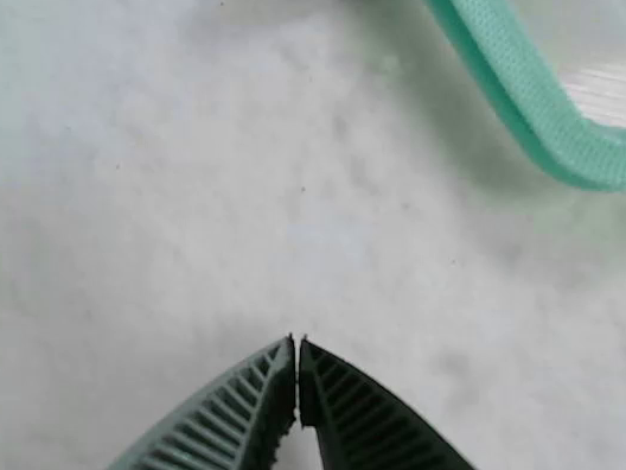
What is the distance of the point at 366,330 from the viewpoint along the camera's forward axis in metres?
0.17

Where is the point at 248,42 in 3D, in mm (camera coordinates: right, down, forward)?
(-22, -67, 191)

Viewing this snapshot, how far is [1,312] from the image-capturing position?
0.616 feet

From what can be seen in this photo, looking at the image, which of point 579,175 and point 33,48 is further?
point 33,48

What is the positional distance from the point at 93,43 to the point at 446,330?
0.16 meters

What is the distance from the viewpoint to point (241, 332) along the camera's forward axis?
17.5 centimetres

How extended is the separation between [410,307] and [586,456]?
0.228 ft

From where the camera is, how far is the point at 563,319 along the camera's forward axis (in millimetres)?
169

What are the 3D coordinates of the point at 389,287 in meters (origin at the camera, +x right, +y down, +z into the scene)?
(0.025, 0.017, 0.175)

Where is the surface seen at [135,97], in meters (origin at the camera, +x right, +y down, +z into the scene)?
(-0.063, -0.048, 0.194)

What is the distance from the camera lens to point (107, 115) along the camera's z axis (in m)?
0.19

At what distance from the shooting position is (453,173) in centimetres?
18.0

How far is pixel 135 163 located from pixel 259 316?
6.9 cm

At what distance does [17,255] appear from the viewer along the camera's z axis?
190mm

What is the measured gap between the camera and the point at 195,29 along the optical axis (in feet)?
0.64

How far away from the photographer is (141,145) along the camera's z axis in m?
0.19

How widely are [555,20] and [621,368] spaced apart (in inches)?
4.61

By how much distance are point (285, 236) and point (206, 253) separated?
27mm

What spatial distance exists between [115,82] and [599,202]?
171 mm
